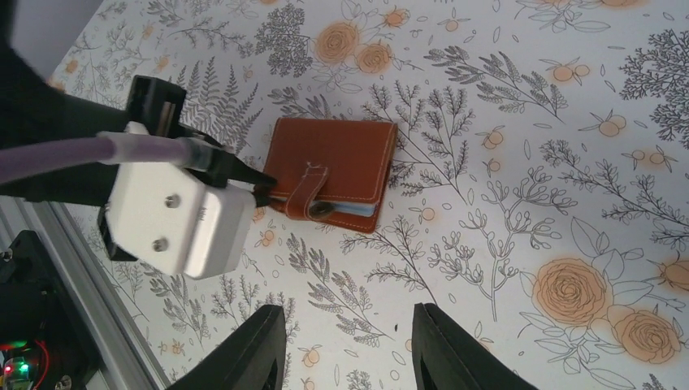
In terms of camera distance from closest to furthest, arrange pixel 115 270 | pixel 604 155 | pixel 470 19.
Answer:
pixel 604 155
pixel 470 19
pixel 115 270

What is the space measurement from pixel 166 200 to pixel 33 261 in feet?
1.165

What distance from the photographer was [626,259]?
20.0 cm

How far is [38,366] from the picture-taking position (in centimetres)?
33.6

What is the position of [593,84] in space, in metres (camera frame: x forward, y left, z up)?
(0.225, -0.161, 0.074)

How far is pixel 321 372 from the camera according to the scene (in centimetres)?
25.1

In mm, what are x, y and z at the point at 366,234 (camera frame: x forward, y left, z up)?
(260, -15, -27)

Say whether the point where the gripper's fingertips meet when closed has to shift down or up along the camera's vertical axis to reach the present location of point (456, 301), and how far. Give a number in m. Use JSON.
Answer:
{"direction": "down", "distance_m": 0.034}

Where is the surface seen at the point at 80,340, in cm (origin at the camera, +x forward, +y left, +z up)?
(32.7, 25.2, -13.5)

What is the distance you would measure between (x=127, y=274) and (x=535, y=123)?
379 millimetres

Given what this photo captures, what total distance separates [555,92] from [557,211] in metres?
0.081

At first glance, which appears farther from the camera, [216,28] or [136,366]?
[216,28]

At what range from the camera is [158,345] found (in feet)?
1.012

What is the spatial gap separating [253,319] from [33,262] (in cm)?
43.7

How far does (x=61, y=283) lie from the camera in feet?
1.184

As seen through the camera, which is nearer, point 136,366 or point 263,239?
point 263,239

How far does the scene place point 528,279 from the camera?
0.216 meters

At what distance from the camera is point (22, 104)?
15.1 cm

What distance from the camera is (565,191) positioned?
0.218 meters

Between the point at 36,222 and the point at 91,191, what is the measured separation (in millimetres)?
322

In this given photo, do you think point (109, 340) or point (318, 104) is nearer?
point (318, 104)

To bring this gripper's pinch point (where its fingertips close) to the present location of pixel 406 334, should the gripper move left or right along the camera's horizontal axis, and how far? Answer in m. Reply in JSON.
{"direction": "right", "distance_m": 0.039}

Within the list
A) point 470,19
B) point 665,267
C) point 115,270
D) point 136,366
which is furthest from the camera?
point 115,270

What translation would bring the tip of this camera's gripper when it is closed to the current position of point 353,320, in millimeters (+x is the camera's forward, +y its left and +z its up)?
(155, -3, -54)

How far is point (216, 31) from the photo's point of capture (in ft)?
1.196

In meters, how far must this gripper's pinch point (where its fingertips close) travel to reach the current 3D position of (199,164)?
0.095
